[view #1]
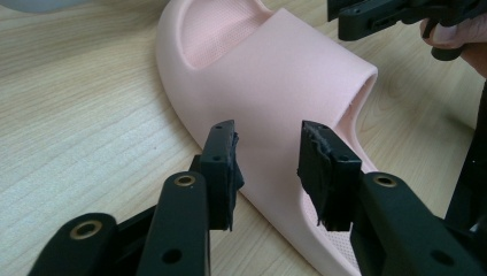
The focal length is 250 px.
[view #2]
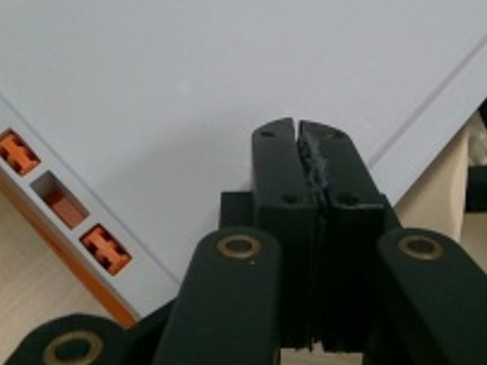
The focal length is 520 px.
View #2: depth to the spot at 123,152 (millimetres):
108
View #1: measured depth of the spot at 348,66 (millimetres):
137
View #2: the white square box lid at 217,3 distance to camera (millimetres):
123
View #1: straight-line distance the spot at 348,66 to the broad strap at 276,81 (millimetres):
41
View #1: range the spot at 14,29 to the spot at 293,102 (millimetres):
168
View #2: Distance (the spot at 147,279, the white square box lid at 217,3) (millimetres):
66
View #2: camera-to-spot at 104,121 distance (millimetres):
109
